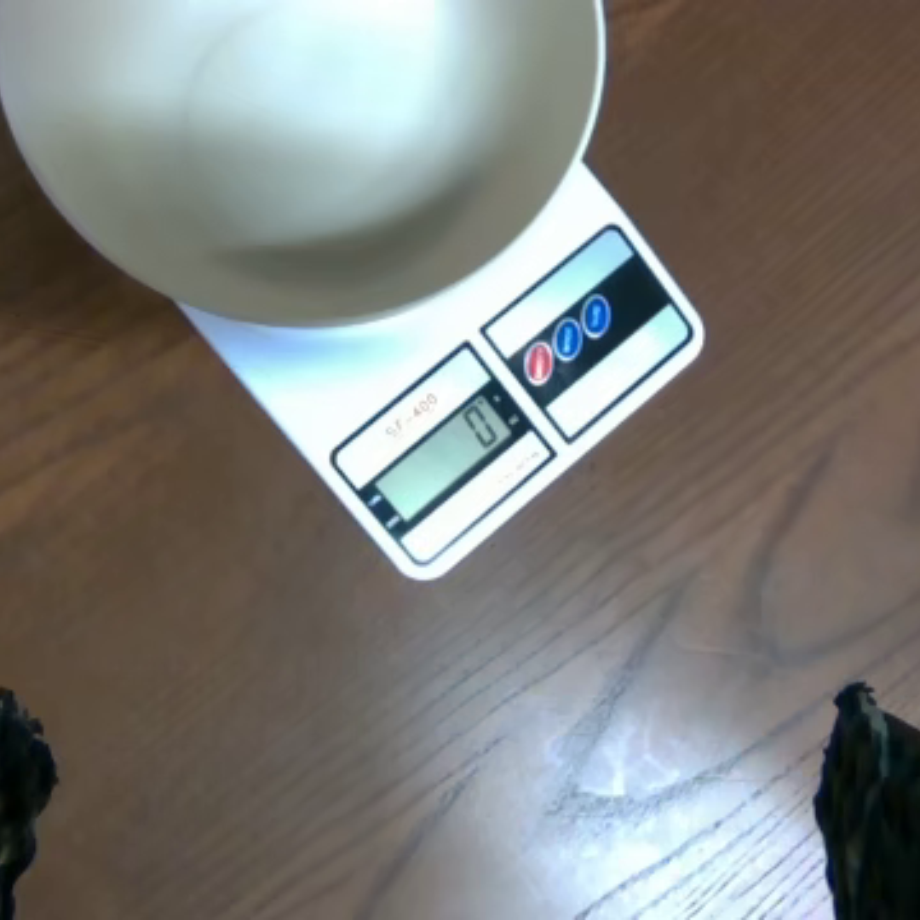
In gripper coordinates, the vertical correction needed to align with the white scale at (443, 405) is 4.6 centimeters down.
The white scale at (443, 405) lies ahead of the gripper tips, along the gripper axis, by 21.6 centimeters.
